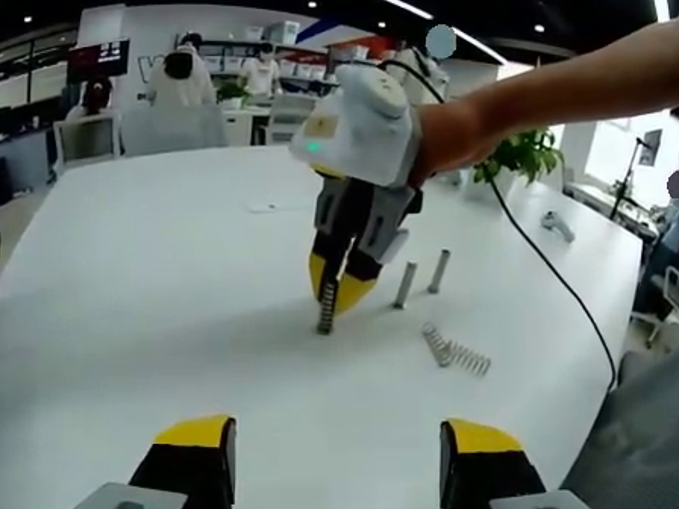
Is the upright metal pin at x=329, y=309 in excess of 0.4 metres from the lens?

No.

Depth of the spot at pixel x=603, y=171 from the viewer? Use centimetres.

The spot at pixel x=603, y=171 appears at a camera distance of 374.3 centimetres.

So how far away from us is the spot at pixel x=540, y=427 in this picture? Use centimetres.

Measured from the camera, the spot at pixel x=540, y=427 is 22.3 centimetres away.

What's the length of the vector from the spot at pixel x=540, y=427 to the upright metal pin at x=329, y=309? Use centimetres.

The vector from the spot at pixel x=540, y=427 to the upright metal pin at x=329, y=309 has a length of 23.6 centimetres.

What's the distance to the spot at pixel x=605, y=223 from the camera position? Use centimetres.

The camera is separated from the spot at pixel x=605, y=223 by 122.8 centimetres.

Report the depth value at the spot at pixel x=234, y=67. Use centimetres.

In this image, the depth of the spot at pixel x=234, y=67 is roughly 461.6 centimetres.

